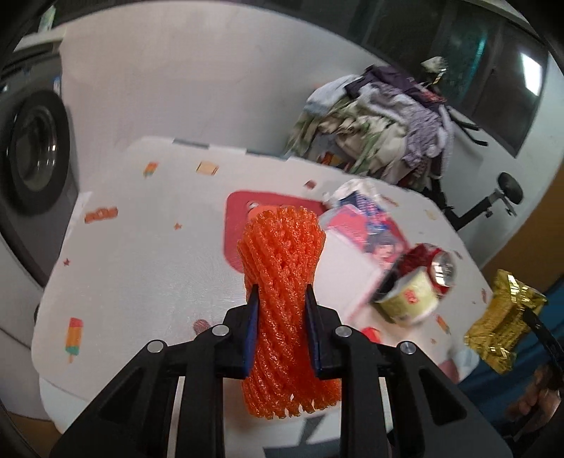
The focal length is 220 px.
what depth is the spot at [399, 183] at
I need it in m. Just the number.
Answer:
0.996
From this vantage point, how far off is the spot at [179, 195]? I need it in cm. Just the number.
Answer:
33.1
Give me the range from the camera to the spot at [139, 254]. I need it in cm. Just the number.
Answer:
23.8
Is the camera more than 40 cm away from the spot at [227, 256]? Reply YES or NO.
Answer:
NO
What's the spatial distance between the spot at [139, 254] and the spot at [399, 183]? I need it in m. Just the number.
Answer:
1.145
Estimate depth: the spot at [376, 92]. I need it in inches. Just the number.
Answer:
28.5
